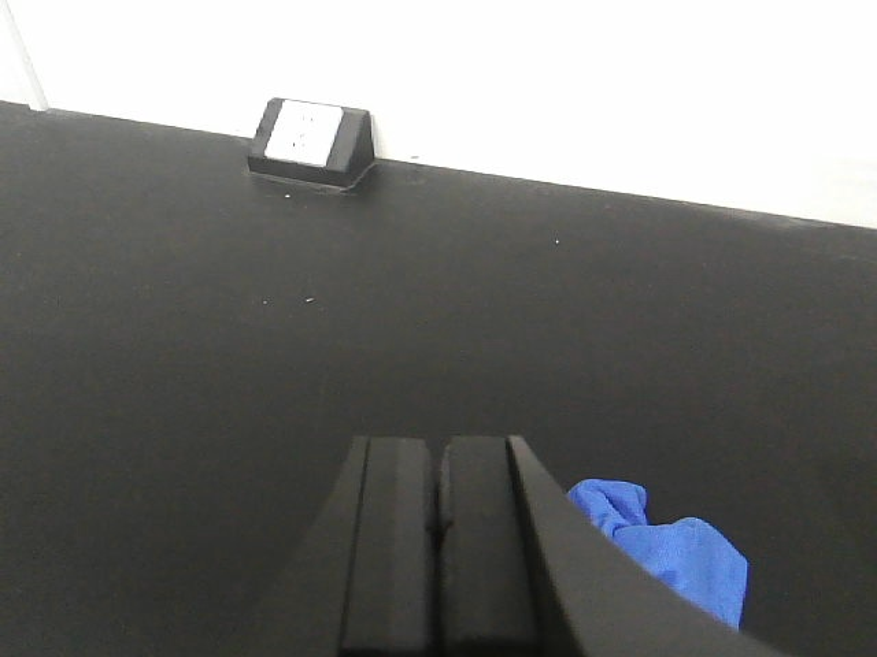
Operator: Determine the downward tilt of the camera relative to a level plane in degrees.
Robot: 42
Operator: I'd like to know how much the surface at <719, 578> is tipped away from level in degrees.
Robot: 47
